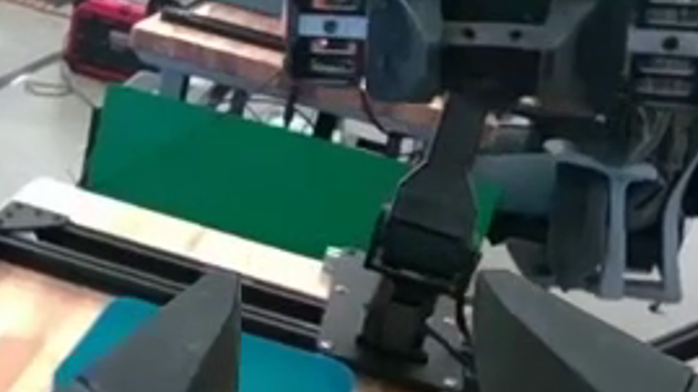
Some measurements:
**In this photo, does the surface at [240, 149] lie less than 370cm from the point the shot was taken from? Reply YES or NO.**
YES

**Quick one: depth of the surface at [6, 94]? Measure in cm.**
366.2

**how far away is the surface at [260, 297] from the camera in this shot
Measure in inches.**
31.0

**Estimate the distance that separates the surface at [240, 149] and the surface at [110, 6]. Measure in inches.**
102.9

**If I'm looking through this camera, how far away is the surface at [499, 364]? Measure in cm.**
9.8

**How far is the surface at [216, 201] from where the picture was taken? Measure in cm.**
176.8

